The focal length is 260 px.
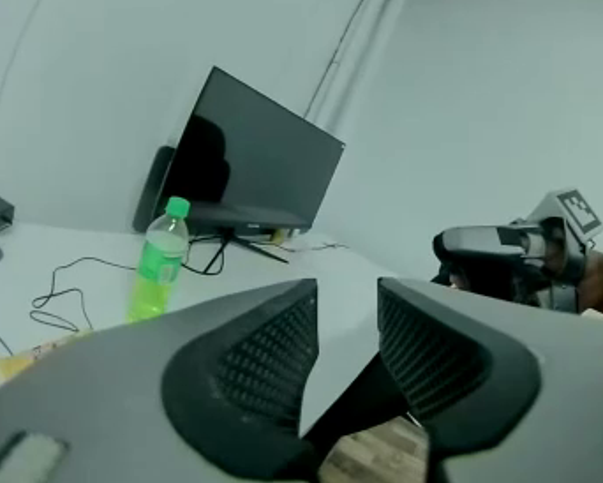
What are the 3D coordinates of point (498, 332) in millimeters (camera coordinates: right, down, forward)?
(52, 29, 64)

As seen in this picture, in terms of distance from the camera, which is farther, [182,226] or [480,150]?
[480,150]

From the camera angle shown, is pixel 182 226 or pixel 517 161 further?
pixel 517 161

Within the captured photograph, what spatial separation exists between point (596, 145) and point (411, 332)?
140.8 centimetres

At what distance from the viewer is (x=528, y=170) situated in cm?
87.5

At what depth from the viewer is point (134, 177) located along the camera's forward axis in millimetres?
695

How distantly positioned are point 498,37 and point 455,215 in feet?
3.069

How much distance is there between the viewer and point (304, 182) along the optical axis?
2.925 ft

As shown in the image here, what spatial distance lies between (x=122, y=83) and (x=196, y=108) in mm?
242

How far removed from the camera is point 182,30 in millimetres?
547

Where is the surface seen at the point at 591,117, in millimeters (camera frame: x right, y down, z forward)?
(1273, -449, 662)

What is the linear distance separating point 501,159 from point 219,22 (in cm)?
122.7

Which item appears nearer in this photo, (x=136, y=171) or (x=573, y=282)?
(x=573, y=282)

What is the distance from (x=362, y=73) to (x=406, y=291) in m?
1.309

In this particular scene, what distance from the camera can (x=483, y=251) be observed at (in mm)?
215

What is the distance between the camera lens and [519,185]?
90.9cm

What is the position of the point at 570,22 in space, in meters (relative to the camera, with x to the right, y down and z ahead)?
(1.307, -0.981, 0.580)

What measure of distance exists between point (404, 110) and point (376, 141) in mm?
216

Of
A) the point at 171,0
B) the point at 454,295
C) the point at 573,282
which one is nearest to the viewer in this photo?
the point at 454,295

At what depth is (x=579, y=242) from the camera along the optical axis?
180 mm

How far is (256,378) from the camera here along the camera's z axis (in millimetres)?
94

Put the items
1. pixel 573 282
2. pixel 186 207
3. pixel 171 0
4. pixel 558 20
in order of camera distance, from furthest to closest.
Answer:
pixel 558 20, pixel 171 0, pixel 186 207, pixel 573 282

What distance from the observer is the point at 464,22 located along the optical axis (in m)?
0.868
